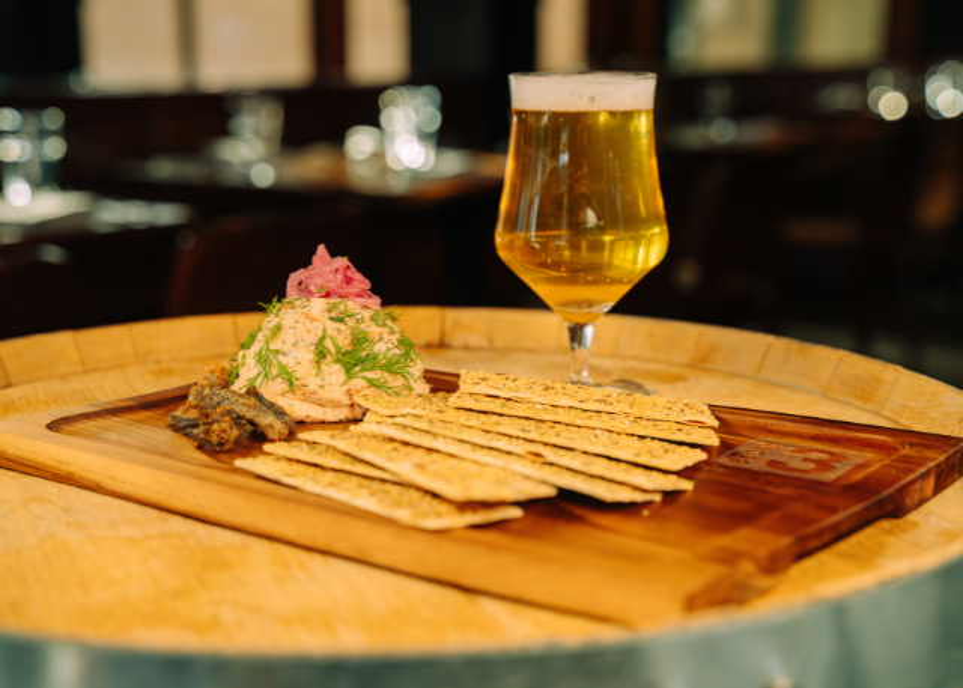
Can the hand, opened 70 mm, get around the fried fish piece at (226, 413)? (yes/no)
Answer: Yes.
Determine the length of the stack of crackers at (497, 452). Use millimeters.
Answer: 194 mm.
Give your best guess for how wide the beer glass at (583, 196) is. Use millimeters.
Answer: 78 mm.
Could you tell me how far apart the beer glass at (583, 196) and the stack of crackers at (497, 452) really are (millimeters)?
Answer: 180 mm.
